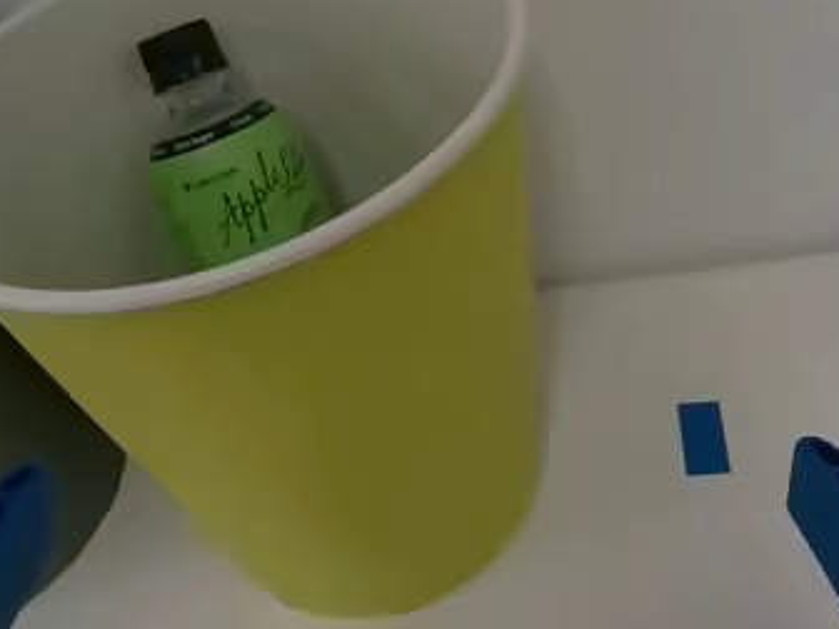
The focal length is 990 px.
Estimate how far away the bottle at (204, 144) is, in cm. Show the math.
Physical span ~ 5.6 cm
Edges: (151, 167), (283, 112)
Span in the image = sqrt((283 - 151)**2 + (167 - 112)**2) = 143 px
Depth = focal length * physical span / span in the image = 990 * 5.6 / 143 = 38.8 cm
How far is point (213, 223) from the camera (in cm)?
39.2
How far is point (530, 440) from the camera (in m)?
0.411
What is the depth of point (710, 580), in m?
0.386
